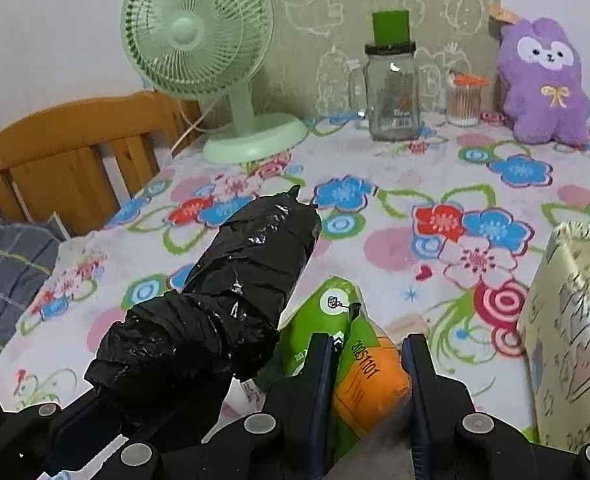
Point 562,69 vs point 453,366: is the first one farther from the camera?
yes
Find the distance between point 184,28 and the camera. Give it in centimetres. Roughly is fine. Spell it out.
forty-four centimetres
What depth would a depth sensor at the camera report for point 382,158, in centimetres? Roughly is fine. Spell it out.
fifty-two centimetres
